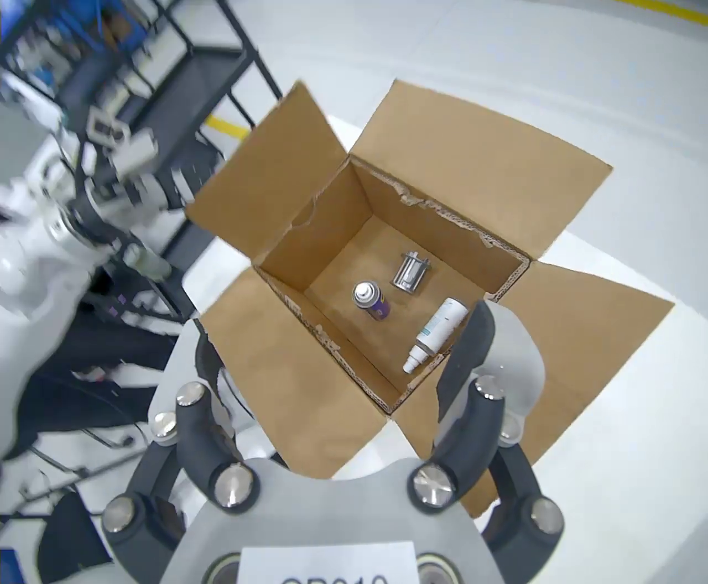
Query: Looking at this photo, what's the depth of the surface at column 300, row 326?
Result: Around 13.9in
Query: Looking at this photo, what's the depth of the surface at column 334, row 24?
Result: Around 75.1in
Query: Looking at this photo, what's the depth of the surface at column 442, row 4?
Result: Around 61.6in
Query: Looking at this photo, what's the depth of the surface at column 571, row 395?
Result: Around 7.4in
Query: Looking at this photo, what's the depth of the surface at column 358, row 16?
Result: Around 72.6in
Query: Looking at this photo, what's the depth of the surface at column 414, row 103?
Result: Around 14.6in
